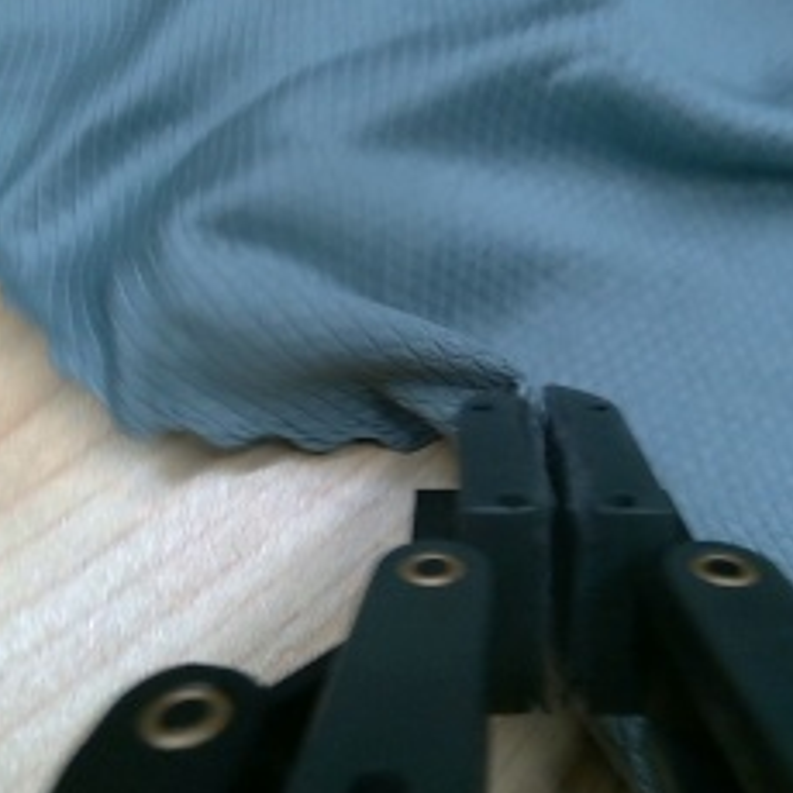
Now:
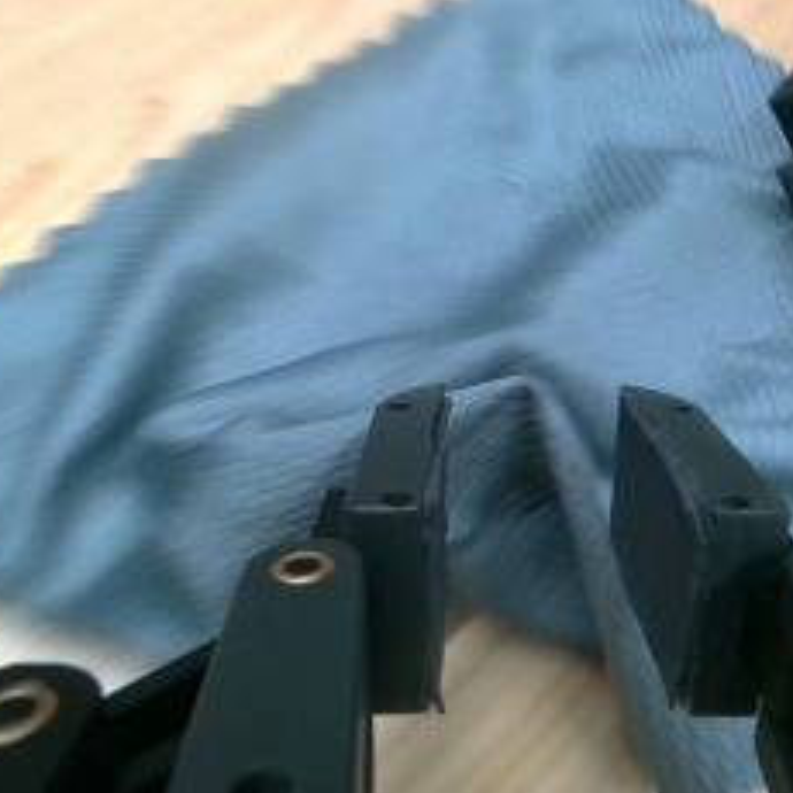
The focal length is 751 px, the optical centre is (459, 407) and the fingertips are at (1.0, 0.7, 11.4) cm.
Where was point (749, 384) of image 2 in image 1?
out of view
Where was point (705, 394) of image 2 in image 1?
[766, 94]
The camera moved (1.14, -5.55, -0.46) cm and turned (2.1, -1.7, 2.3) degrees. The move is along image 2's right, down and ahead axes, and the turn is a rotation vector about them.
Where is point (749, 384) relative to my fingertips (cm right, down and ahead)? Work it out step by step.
Match in image 1: out of view, so can't triangulate
Estimated depth ~ 14.2 cm
Right of the camera = (x - centre x) * depth / focal length = (749 - 459) * 14.2 / 751 = 5.5 cm
Down from the camera = (y - centre y) * depth / focal length = (384 - 407) * 14.2 / 751 = -0.4 cm
Offset = (right, down, depth) - fingertips = (5.5, -0.4, 14.2) - (1.0, 0.7, 11.4) = (4.5, -1.1, 2.8) cm
If I closed now, would that point be between the fingertips? no
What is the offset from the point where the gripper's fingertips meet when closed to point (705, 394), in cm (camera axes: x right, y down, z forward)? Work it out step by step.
Match in image 1: (766, 94)
Lens distortion: small
With the camera's turn undone = (766, 94) rotated by (-2.1, 1.7, -2.3) degrees = (775, 110)
Shift in y = 110 - 394 = -284 px
Pixels from centre = 110 - 407 = -297 px
Depth = (focal length * move down - pixels from centre * move ahead) / shift = (751 * (-5.55) - (-297) * (-0.46)) / (-284) = (-4168.05 - 136.62) / (-284) = -4304.67 / (-284) = 15.2 cm
Right of the camera = (x - centre x) * depth / focal length = (705 - 459) * 15.2 / 751 = 5.0 cm
Down from the camera = (y - centre y) * depth / focal length = (394 - 407) * 15.2 / 751 = -0.3 cm
Offset = (right, down, depth) - fingertips = (5.0, -0.3, 15.2) - (1.0, 0.7, 11.4) = (4.0, -1.0, 3.8) cm
If I closed now, would that point be between the fingertips? no
